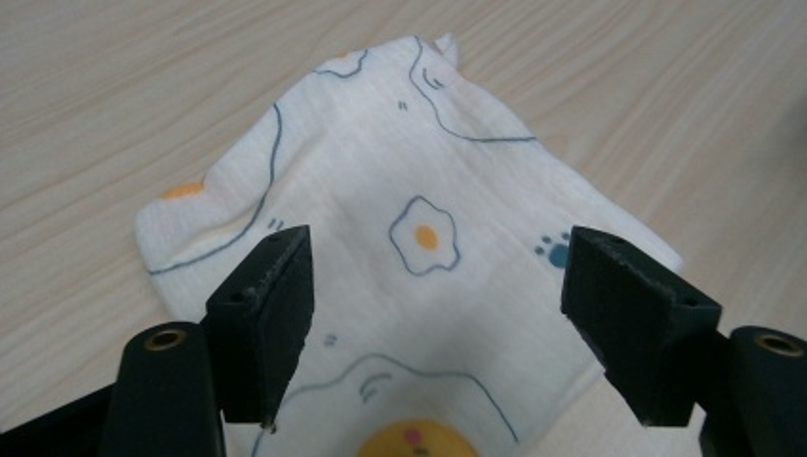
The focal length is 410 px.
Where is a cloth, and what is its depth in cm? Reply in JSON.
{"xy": [387, 157], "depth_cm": 17.5}
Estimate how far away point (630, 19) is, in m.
0.235
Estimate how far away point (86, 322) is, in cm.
14.4
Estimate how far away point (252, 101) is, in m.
0.196
